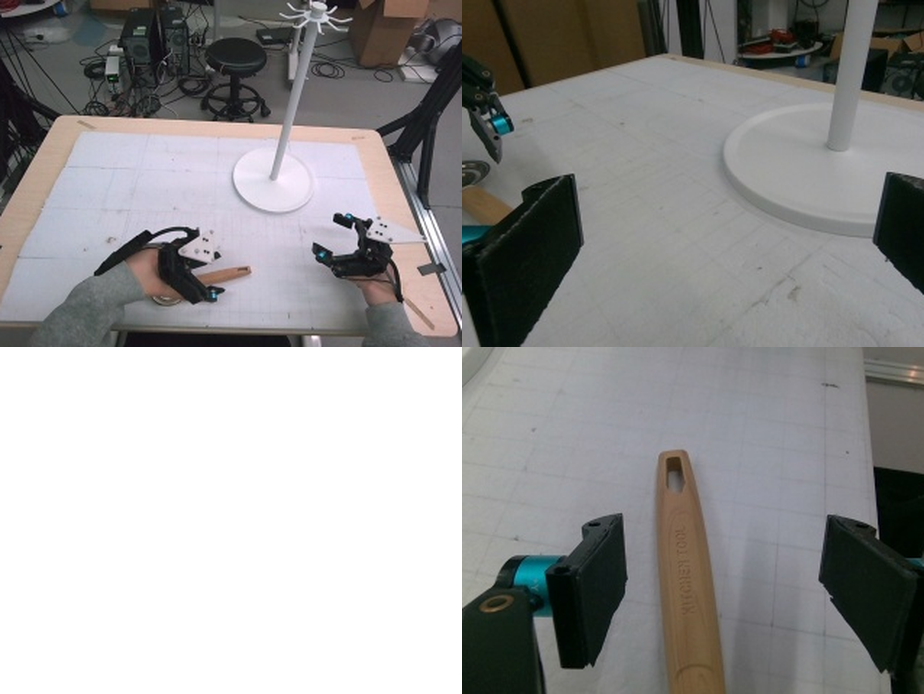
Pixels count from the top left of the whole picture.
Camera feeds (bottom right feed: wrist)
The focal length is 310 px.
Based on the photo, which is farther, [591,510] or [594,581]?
[591,510]

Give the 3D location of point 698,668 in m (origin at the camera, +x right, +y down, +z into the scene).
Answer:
(0.002, 0.055, 0.117)

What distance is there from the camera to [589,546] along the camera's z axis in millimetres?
81

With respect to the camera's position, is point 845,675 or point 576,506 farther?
point 576,506

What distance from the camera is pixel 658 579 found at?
0.493 ft

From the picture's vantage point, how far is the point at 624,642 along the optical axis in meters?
0.139

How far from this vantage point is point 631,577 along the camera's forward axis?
0.494 ft

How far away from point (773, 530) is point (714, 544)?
3.2cm

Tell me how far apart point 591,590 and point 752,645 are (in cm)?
9.1

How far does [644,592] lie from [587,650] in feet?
0.252

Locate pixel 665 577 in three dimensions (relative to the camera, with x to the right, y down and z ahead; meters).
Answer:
(-0.012, 0.025, 0.135)

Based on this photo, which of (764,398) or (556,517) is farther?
(764,398)

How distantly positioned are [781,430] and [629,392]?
0.318ft

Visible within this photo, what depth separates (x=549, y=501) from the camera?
16.7 cm

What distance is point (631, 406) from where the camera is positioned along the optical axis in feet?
0.633

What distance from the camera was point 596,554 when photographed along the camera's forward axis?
0.078m

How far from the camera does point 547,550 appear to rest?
156mm

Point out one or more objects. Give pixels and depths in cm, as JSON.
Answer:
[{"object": "light wooden handle", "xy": [690, 586], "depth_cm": 13.1}]
